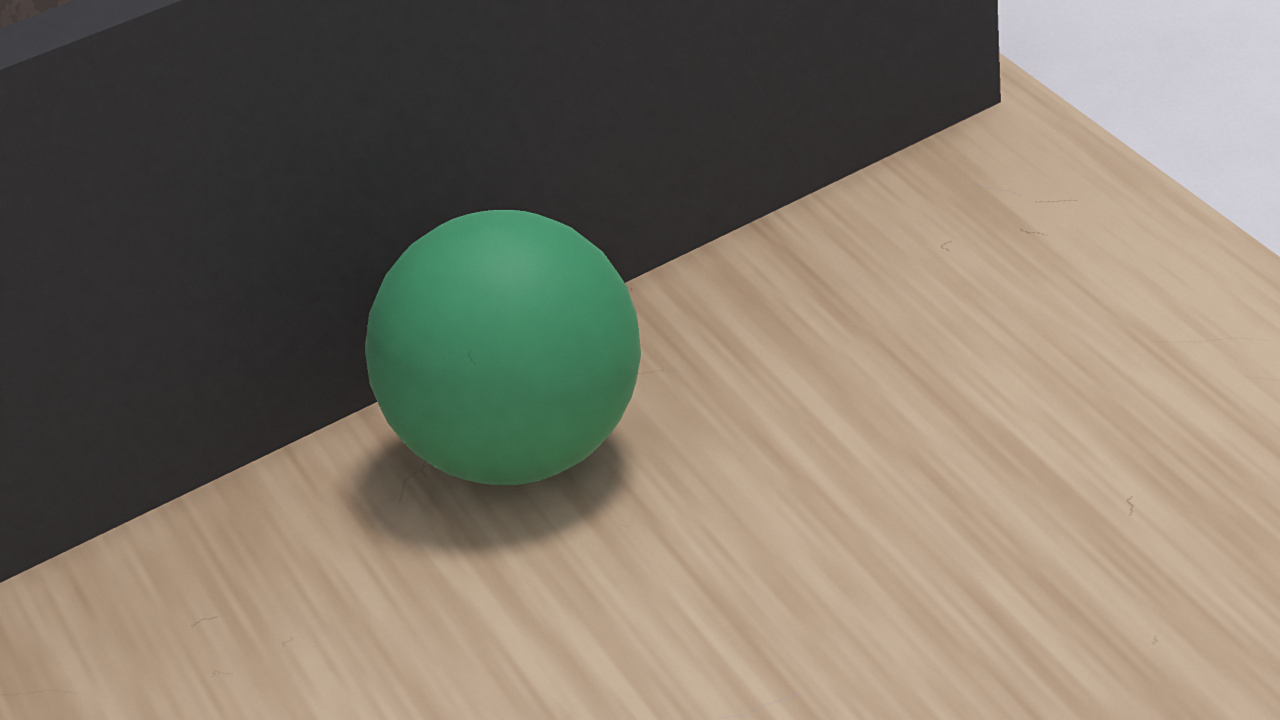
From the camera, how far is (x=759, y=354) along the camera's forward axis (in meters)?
0.520

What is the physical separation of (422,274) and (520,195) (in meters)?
0.052

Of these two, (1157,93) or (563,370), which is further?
(1157,93)

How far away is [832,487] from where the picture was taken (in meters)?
0.485

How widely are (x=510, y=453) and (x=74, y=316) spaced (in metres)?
0.064

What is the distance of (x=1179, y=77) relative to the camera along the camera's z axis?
0.595m

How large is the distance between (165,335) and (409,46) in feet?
0.185

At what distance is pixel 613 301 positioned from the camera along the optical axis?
47.8 cm

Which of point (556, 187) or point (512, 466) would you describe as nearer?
point (512, 466)

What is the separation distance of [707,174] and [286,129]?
0.087m

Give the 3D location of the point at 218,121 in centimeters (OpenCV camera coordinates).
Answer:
(-6.0, -3.4, 47.9)

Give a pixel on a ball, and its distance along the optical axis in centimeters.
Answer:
(503, 347), 46.8 centimeters

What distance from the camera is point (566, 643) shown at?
455mm

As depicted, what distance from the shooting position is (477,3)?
504mm

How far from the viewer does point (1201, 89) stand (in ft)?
1.936

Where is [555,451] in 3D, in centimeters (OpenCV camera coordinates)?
(-1.2, 1.3, 47.6)

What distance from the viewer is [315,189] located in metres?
0.495

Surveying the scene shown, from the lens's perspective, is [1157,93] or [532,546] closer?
[532,546]
